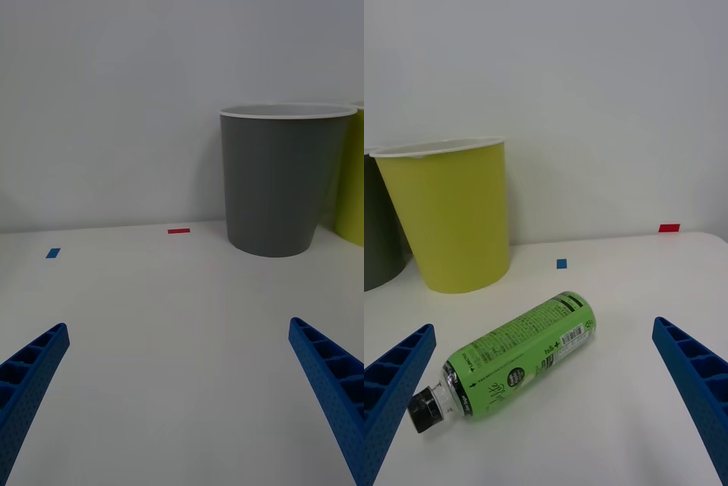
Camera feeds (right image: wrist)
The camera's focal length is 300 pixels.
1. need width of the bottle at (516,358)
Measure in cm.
Around 6.2 cm
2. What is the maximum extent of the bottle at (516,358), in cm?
Around 20.7 cm
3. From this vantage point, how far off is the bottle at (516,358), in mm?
Around 288 mm
